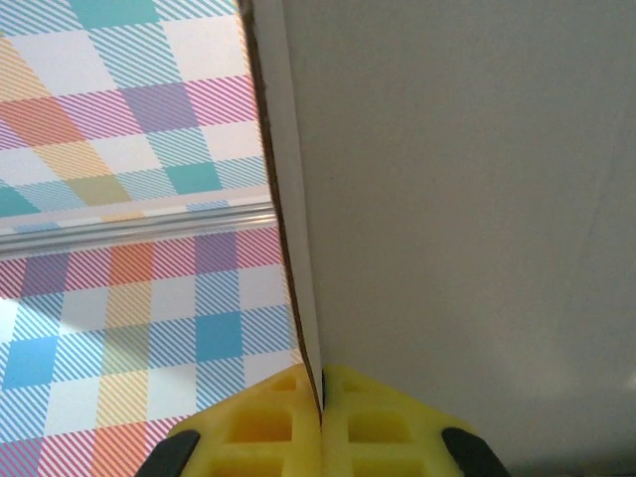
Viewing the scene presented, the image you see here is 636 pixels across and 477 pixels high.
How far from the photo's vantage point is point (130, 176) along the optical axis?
0.695 meters

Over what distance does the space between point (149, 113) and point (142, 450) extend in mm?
548

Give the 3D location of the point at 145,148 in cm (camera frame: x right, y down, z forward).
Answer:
(-27.5, -15.0, 63.6)

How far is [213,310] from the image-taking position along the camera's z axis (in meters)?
0.759

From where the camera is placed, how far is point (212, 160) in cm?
68.7

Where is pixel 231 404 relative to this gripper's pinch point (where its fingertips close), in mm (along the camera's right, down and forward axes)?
(-17, -4, -21)

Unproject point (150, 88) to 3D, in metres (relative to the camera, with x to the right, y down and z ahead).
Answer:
(-0.225, -0.209, 0.536)

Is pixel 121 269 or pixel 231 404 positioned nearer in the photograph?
pixel 231 404

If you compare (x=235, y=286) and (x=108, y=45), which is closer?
(x=108, y=45)

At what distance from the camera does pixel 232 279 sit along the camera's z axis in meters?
0.786

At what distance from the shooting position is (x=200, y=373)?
70.6cm

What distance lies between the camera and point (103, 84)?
520 millimetres

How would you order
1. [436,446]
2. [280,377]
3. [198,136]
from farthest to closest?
[198,136]
[280,377]
[436,446]

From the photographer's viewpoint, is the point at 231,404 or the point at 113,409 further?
the point at 113,409

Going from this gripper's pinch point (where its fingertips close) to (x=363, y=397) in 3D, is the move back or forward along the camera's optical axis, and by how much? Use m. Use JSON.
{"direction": "back", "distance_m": 0.019}

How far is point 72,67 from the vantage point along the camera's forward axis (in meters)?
0.490

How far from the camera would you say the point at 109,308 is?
762 millimetres

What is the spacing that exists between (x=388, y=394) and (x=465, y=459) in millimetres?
21

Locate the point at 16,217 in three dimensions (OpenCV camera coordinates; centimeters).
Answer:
(-57.8, -4.4, 75.3)

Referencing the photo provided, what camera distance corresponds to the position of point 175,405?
68.2 cm

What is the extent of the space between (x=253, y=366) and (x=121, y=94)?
1.612ft

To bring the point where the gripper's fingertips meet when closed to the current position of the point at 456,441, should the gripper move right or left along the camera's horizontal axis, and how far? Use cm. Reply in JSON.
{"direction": "right", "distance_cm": 2.1}

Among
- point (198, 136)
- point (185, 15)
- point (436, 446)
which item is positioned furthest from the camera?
point (198, 136)

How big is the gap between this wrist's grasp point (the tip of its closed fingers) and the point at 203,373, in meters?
0.678

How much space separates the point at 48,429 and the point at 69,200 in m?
0.407

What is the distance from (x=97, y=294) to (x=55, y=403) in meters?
0.204

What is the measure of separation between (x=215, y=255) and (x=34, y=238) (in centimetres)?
37.7
